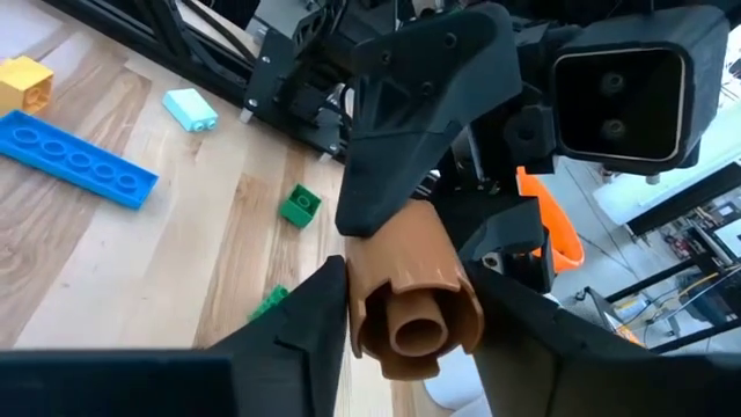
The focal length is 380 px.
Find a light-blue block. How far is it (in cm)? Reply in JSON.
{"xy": [183, 102], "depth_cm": 36.1}
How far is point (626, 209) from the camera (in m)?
4.562
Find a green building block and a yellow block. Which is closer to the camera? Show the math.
Green building block: at (299, 207), depth ≈ 36.6 cm
Yellow block: at (27, 77), depth ≈ 25.6 cm
Compare the depths: 25.6 < 36.6
Answer: yellow block
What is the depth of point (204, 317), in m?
0.269
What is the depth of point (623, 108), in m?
0.141
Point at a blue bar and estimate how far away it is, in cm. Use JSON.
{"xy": [39, 145], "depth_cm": 25.9}
